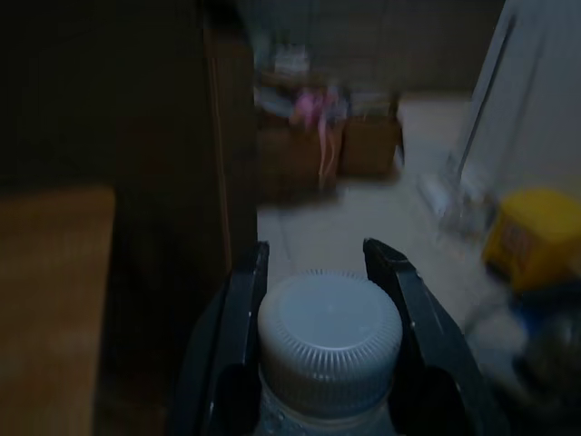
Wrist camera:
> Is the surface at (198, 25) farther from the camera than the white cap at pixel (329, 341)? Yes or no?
yes
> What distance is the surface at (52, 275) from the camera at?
Depth: 34.1 cm.
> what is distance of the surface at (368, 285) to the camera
It's roughly 7.7 cm from the lens.
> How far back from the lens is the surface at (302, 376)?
I'd estimate 6.3 cm.
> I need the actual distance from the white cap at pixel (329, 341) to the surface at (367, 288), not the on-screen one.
Roughly 1.5 cm in a straight line.
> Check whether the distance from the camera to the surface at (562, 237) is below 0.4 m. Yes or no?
no
